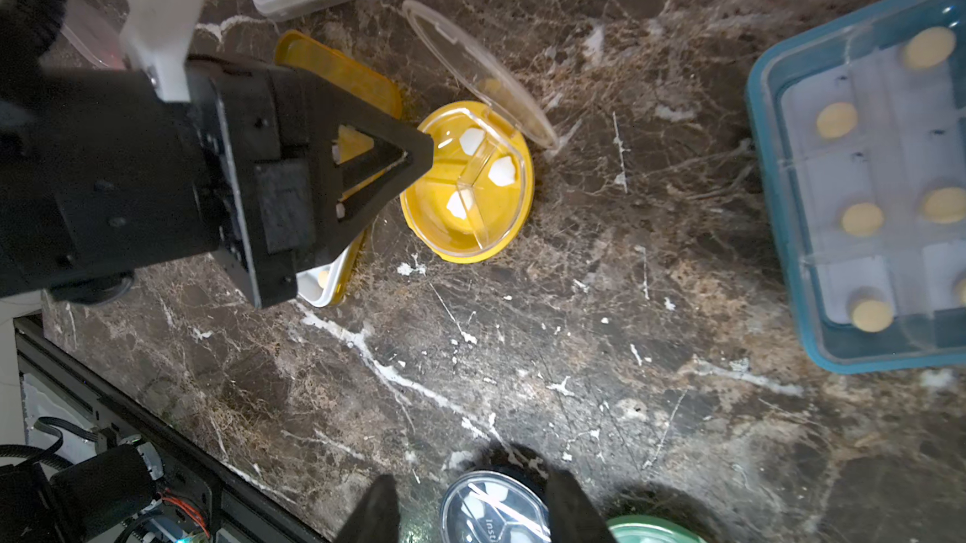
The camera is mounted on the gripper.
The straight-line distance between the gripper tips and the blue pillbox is 17.3 cm.
